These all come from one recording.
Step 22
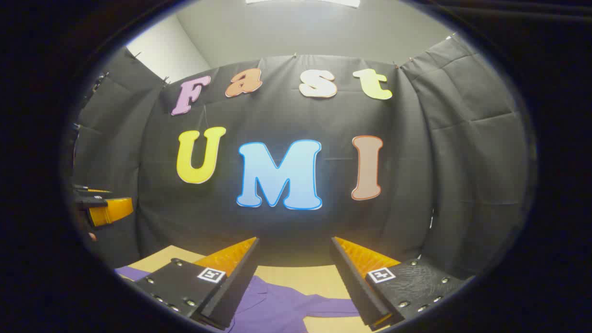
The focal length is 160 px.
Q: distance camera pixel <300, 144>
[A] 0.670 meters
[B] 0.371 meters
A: A
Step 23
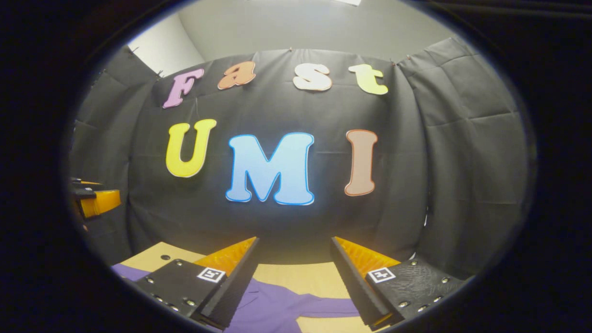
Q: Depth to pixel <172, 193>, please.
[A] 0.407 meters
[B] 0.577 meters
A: B
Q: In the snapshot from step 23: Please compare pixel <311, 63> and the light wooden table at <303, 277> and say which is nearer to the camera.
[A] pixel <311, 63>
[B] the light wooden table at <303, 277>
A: B
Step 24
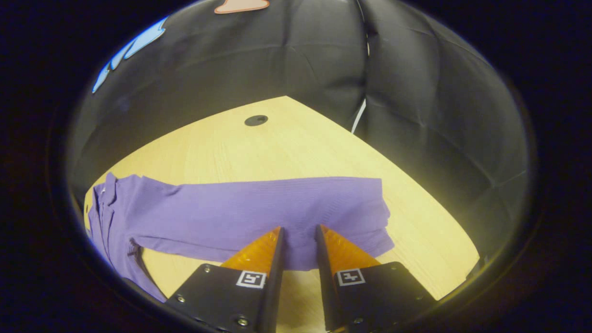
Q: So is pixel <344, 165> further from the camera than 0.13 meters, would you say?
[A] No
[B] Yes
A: B
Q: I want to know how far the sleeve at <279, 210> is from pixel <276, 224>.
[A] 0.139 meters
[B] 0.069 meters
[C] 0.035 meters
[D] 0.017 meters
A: D
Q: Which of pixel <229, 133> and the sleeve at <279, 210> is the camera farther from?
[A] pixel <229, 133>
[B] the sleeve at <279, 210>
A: A
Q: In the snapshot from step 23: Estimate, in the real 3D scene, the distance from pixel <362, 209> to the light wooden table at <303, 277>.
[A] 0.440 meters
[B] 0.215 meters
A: A
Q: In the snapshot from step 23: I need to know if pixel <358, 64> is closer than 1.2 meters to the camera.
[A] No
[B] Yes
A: B
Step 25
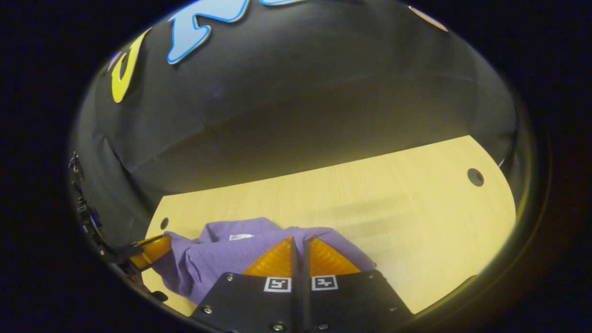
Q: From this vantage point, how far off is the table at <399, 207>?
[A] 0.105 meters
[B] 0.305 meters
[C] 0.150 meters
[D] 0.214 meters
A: D
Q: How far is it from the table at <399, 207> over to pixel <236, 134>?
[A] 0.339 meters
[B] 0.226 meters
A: A
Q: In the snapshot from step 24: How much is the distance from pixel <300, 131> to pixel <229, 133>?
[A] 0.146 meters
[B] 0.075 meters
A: A
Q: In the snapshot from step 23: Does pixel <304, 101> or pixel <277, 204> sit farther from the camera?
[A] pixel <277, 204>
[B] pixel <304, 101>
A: B
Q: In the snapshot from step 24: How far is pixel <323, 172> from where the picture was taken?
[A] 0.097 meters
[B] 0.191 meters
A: B
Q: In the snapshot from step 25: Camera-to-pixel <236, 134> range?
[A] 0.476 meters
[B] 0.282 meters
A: B
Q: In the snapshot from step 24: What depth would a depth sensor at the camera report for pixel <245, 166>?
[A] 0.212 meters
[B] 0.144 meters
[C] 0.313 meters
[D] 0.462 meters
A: A
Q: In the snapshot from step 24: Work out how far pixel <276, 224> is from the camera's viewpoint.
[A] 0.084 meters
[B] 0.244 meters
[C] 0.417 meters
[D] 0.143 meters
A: D
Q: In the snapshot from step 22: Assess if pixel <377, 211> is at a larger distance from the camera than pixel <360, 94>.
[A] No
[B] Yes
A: A
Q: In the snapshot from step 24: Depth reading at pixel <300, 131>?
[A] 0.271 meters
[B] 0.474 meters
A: A
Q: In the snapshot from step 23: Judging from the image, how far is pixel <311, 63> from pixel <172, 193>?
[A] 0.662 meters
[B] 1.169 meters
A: B
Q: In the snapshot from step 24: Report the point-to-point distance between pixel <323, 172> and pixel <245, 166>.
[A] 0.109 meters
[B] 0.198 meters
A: A
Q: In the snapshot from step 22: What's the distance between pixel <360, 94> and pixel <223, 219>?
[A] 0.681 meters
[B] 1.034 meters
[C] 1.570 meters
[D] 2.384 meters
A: B
